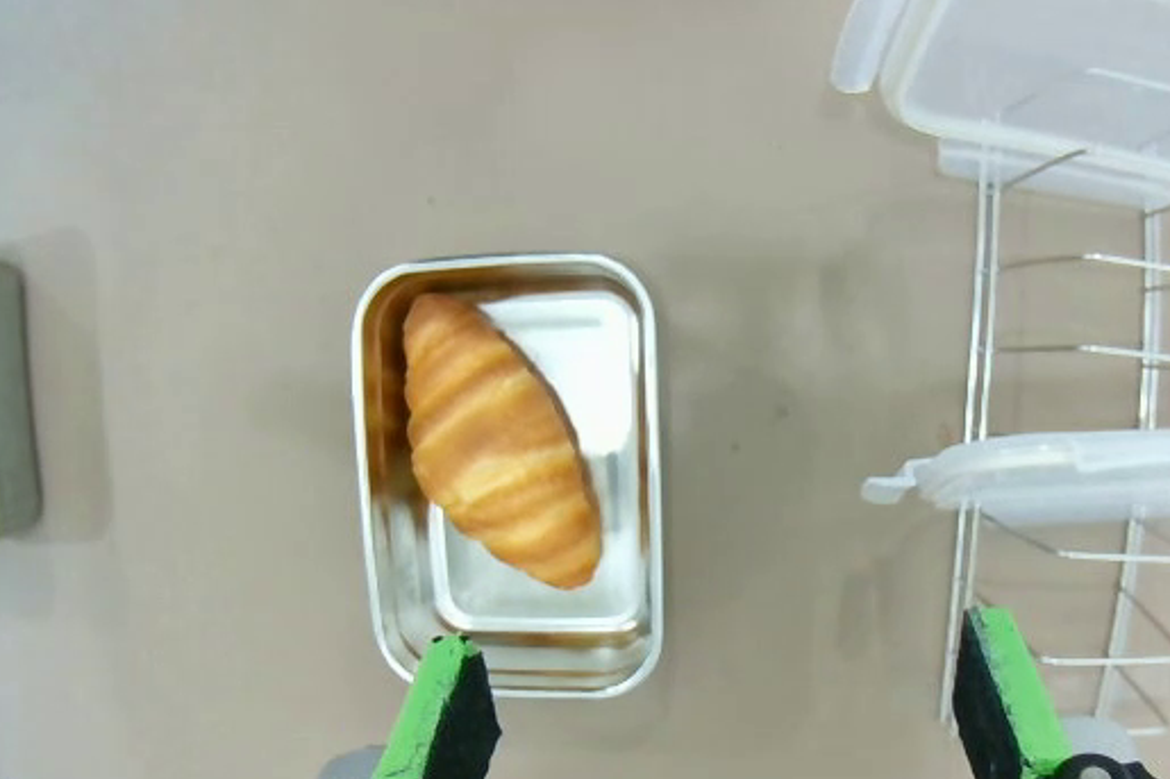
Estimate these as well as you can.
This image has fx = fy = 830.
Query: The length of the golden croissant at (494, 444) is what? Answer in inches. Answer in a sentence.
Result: The true length of the golden croissant at (494, 444), not its pixel size, is 5.2 inches.
